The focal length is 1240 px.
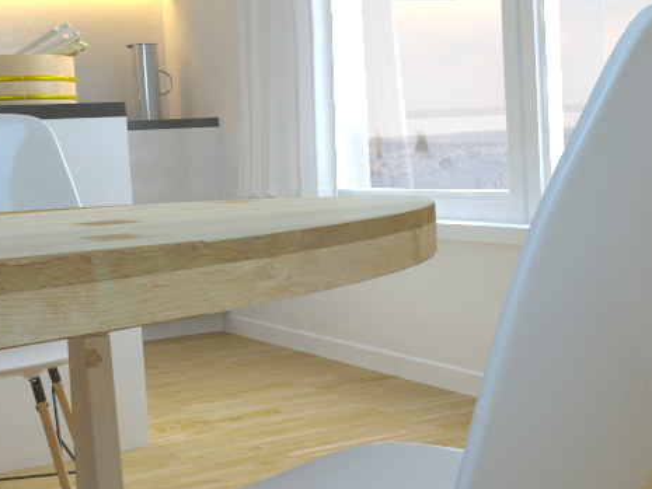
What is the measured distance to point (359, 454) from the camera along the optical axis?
133 cm

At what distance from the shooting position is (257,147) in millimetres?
4865

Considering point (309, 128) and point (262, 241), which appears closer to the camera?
point (262, 241)

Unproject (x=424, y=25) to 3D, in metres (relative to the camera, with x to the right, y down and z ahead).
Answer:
(0.33, -0.72, 4.11)

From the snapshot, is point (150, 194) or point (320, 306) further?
point (150, 194)

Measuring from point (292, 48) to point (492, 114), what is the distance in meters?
1.03

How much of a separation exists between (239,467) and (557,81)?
1398 millimetres

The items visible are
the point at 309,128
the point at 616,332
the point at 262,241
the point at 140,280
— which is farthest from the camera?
the point at 309,128

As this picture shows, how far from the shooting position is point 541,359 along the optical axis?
86 cm

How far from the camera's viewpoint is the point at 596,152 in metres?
0.83

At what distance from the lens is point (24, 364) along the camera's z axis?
2202 millimetres

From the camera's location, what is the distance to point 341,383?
421 centimetres

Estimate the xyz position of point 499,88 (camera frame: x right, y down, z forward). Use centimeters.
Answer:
(53, -47, 376)

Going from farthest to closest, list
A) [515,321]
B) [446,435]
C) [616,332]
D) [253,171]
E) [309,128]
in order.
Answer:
[253,171], [309,128], [446,435], [616,332], [515,321]

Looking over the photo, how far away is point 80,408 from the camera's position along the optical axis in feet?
5.25

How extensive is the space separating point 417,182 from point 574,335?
3.37 m

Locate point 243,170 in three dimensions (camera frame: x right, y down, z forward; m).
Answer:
(-0.33, -0.30, 5.07)

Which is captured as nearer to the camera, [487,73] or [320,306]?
[487,73]

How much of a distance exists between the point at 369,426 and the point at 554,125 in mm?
1015

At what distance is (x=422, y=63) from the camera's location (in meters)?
4.13

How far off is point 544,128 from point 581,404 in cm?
273

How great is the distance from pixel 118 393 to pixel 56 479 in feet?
1.09

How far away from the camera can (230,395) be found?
4.11 meters
